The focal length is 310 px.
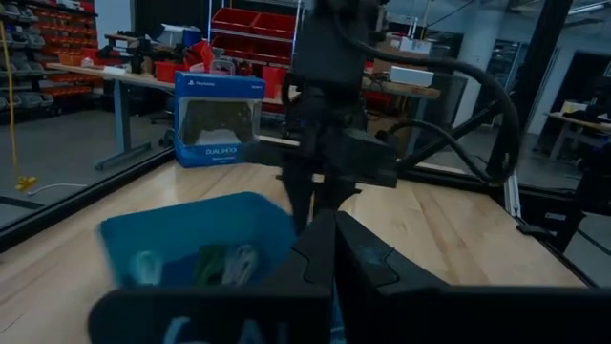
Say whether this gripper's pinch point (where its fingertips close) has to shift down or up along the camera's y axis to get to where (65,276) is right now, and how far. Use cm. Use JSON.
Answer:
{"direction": "down", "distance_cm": 8.3}

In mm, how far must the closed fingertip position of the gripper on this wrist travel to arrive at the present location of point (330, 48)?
181

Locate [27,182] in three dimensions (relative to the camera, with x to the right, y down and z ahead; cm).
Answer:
(-200.1, 5.4, 218.0)

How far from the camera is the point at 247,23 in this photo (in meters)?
4.367

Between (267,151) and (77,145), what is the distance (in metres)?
3.664

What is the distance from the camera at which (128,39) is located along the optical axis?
2.416 meters

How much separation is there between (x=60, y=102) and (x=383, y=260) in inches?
206.16

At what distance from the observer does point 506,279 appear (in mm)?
418

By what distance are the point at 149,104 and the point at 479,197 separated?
455.5 centimetres

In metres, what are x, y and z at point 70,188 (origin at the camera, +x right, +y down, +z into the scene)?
(-1.790, 0.101, 2.303)

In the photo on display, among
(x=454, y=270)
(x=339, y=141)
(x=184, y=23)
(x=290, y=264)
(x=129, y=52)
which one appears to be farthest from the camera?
(x=184, y=23)

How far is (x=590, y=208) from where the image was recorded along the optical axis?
714 millimetres

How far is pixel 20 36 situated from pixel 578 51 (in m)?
7.518

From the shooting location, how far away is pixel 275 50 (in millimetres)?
4143

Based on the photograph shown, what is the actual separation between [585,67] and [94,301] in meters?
6.238

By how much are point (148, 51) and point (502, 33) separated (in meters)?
4.793

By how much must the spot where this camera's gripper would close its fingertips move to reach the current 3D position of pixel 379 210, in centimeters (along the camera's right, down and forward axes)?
(12.1, 4.6, 45.7)

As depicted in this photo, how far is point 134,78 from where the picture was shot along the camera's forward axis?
2218mm

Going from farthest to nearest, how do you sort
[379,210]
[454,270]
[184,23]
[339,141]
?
[184,23], [379,210], [454,270], [339,141]

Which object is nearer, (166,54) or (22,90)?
(166,54)

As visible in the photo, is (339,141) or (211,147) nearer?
(339,141)

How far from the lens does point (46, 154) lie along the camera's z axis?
111.62 inches

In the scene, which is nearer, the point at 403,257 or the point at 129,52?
the point at 403,257

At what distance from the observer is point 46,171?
8.247 feet

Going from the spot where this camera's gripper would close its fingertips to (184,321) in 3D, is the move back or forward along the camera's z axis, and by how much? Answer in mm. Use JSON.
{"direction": "back", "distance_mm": 75}

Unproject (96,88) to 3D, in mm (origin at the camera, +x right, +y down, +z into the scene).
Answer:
(-3071, -1265, 4455)

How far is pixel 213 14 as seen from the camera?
450.5 cm
